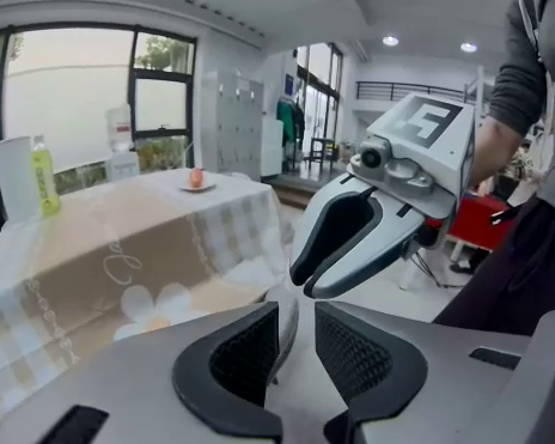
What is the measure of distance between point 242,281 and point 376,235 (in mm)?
359

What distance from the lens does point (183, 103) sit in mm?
2357

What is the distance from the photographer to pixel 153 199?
440mm

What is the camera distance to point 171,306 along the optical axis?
31.5cm

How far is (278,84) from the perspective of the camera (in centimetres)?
309.6

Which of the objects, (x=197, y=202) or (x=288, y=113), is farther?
(x=288, y=113)

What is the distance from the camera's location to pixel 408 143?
0.119 meters

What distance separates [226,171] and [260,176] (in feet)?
2.307

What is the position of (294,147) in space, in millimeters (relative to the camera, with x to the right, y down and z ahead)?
(349, -1541, 3550)

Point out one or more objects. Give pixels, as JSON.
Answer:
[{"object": "clothed table", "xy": [110, 257]}]

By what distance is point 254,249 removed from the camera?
20.17 inches

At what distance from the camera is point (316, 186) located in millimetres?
2897

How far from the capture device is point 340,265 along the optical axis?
11.8 cm

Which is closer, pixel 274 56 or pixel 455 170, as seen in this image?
pixel 455 170

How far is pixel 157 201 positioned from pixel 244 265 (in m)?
0.282

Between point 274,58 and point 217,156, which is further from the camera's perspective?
point 274,58

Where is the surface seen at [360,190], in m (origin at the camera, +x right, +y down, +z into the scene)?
(0.075, -0.028, 0.151)

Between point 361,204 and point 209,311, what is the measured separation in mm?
336
